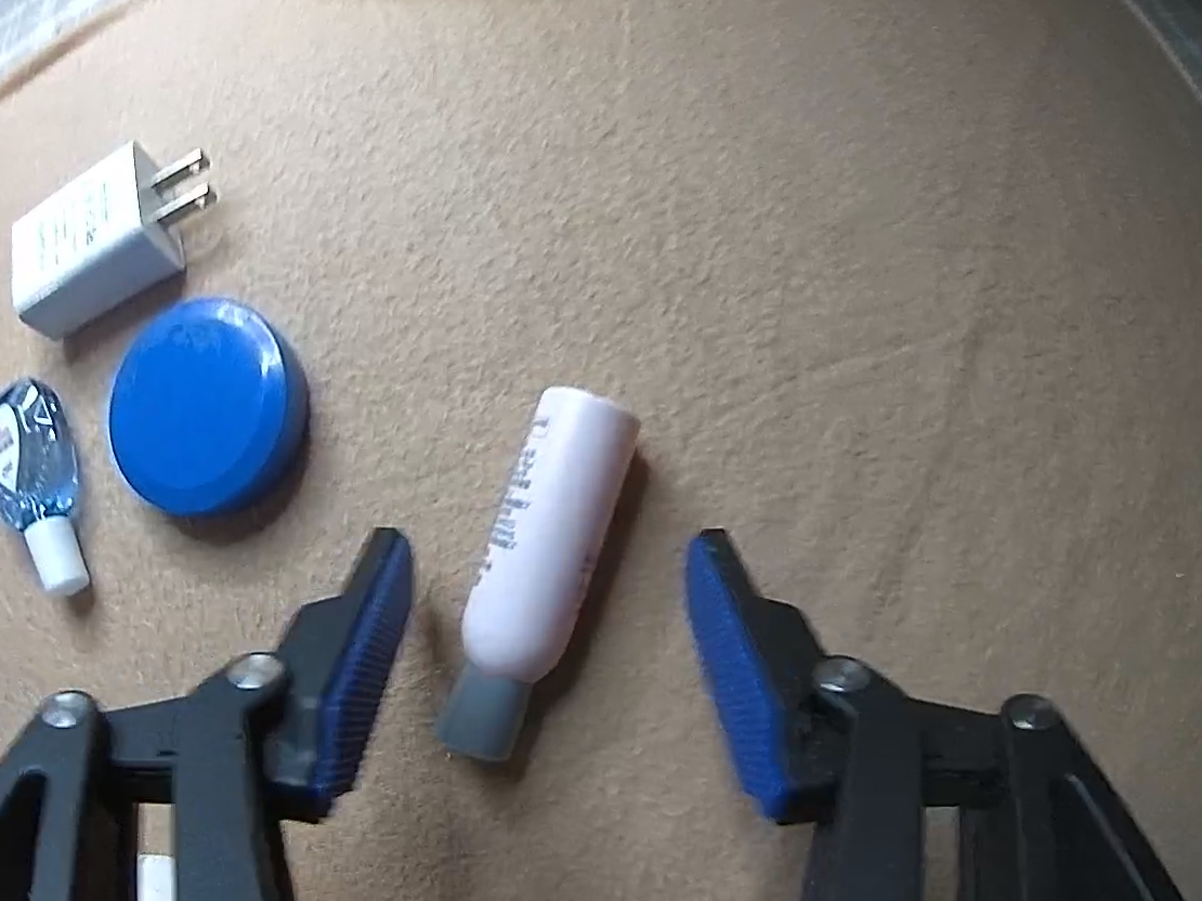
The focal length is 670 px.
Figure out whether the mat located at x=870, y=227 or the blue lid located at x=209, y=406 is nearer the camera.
Checking the blue lid located at x=209, y=406 against the mat located at x=870, y=227, the one with less depth is the blue lid.
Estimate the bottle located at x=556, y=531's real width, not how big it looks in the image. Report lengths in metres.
Side to side, the width of the bottle located at x=556, y=531 is about 0.020 metres.
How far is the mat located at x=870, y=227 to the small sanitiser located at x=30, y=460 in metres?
The Euclidean distance from the mat located at x=870, y=227 to the small sanitiser located at x=30, y=460 measures 0.221 metres.
